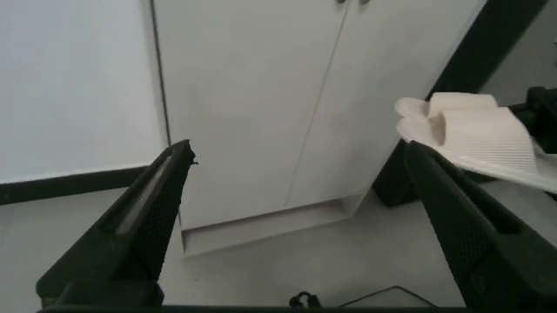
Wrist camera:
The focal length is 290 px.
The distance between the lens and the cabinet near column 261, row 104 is 0.37 m.
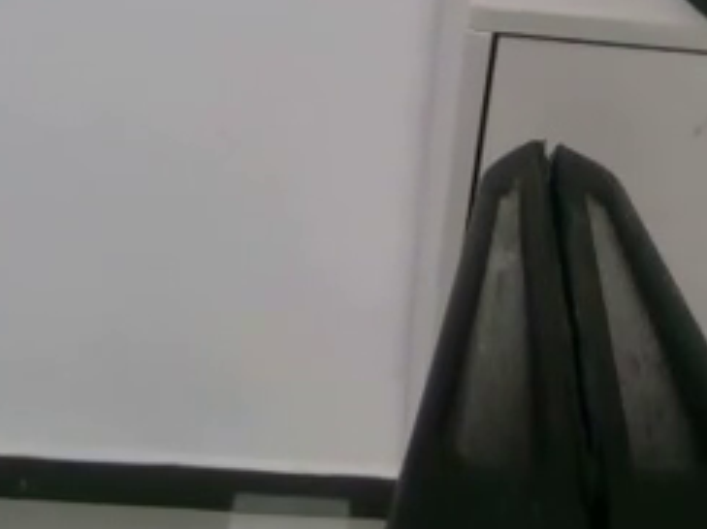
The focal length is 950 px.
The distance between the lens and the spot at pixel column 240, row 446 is 0.84 m.
